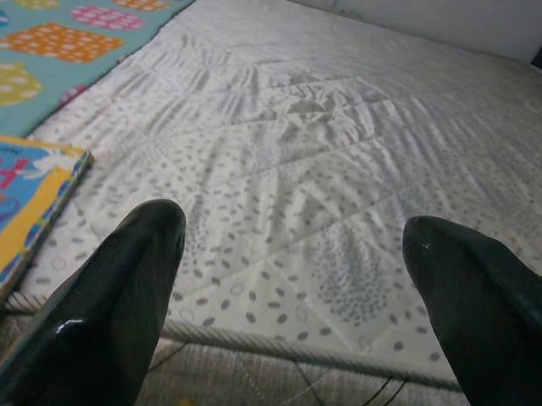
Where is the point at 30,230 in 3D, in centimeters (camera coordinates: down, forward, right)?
(1.9, 24.0, -17.3)

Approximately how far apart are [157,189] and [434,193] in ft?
1.044

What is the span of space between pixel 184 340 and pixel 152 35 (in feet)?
1.989

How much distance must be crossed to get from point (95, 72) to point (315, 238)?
388mm

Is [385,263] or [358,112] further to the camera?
[358,112]

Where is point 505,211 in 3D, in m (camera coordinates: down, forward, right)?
(0.010, 0.419, 0.282)

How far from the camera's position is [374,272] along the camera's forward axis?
292mm

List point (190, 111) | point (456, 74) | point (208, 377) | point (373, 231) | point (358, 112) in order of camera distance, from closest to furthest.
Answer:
1. point (208, 377)
2. point (373, 231)
3. point (190, 111)
4. point (358, 112)
5. point (456, 74)

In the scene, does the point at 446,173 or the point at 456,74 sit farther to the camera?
the point at 456,74

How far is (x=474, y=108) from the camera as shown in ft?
2.429

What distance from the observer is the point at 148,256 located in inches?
2.85

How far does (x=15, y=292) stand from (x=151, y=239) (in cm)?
19.8

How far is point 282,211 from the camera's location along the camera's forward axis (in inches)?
12.93

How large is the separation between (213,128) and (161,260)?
1.184 ft

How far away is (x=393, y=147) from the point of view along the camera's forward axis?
48.8cm

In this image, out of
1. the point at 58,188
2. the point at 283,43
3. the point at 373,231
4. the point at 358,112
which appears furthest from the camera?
the point at 283,43

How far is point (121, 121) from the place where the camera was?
0.390m

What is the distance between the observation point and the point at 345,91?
62.6 centimetres

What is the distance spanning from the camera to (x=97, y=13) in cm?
65.5

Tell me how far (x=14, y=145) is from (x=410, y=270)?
1.149 ft

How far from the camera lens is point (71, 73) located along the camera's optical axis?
45.1cm

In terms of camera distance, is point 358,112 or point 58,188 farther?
point 358,112

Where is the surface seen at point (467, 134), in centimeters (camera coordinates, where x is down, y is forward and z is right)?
(-12.0, 59.7, 33.5)
